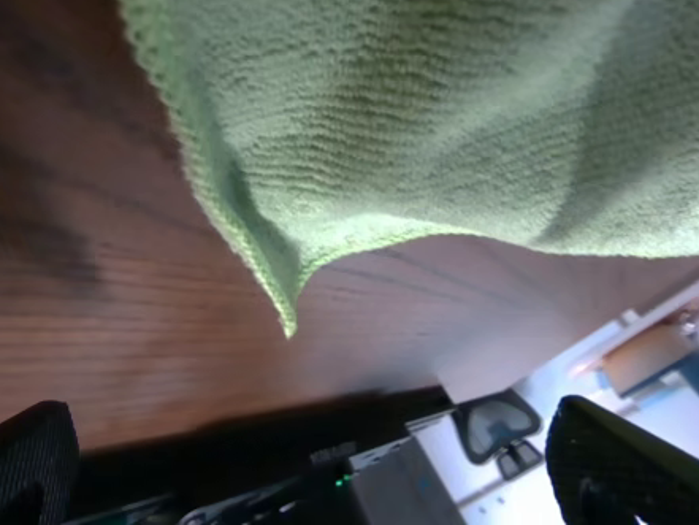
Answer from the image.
1. In the wrist camera's image, what's the vertical gap between the lime-green cloth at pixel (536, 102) and the gripper's pointing direction in inches? Round it.
2 in up
2. left or right of the jaws: the lime-green cloth
Right
